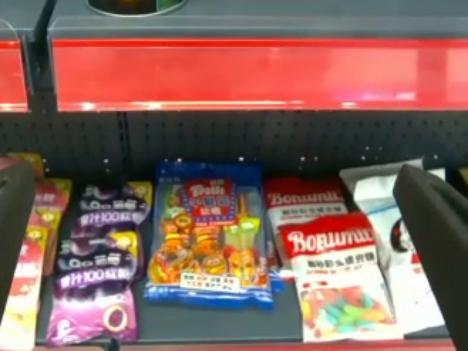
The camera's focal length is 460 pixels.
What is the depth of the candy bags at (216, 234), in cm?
62.2
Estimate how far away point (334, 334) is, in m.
0.57
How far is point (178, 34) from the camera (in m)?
0.26
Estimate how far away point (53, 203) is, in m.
0.67
